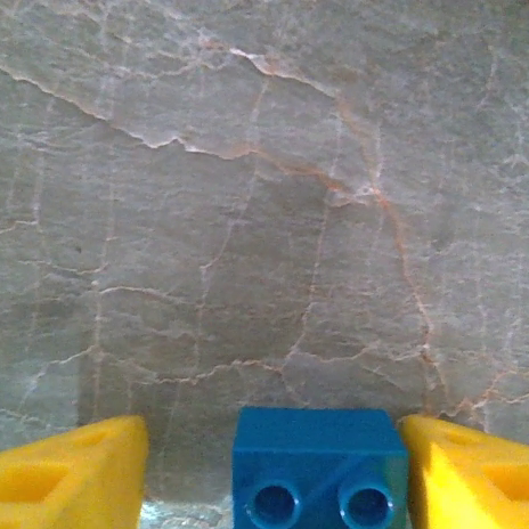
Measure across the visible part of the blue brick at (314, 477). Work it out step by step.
Physical span ≈ 3.2 cm
Edges: (232, 477), (407, 477)
Apparent span = 407 − 232 = 175 px
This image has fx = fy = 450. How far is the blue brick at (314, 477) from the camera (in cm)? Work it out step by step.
Distance = focal length × physical span ÷ apparent span = 450 × 3.2 ÷ 175 = 8.2 cm
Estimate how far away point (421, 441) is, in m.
0.082
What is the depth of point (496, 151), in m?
0.092
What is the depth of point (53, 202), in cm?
9.5
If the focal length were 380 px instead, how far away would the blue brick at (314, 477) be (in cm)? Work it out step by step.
Distance = focal length × physical span ÷ apparent span = 380 × 3.2 ÷ 175 = 6.9 cm
